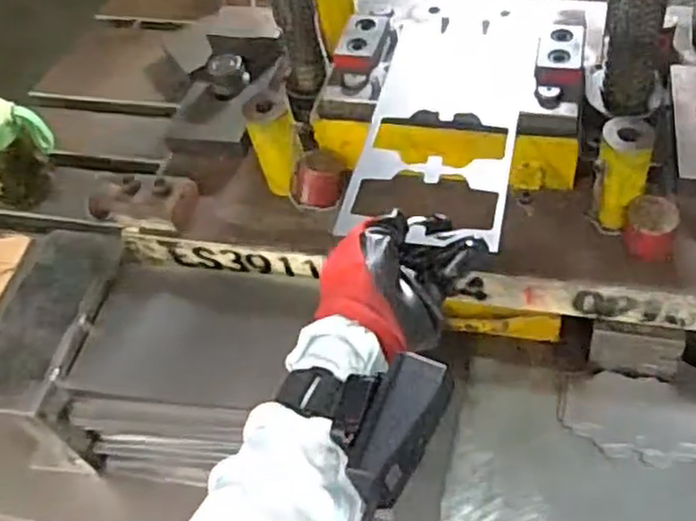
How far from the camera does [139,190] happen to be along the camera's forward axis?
2.170 feet

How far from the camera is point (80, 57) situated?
1.10 metres

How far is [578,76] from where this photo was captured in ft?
1.90

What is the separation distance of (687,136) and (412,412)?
41.1 cm

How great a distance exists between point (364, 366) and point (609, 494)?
0.31 m

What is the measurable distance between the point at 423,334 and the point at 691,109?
36.8 cm

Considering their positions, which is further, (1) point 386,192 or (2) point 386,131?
(2) point 386,131

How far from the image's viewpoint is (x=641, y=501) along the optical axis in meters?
0.58

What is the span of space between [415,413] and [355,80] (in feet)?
1.14

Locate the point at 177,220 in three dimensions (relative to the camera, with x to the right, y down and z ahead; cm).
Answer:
(-14.5, -3.9, 65.5)

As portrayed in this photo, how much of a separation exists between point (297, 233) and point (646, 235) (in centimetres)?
29.0

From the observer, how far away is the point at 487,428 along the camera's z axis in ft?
2.13

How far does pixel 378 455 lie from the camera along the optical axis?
0.35 m

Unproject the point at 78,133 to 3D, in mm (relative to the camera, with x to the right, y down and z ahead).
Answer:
(-324, -162, 918)

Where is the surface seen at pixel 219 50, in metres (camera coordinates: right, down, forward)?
(-0.135, -0.229, 0.772)

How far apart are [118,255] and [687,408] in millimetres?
518

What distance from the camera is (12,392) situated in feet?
2.01

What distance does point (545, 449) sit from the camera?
62.8 centimetres

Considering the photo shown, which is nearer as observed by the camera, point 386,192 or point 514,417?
point 386,192

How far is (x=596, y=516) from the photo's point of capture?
1.928ft

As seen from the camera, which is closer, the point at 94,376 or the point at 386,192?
the point at 386,192
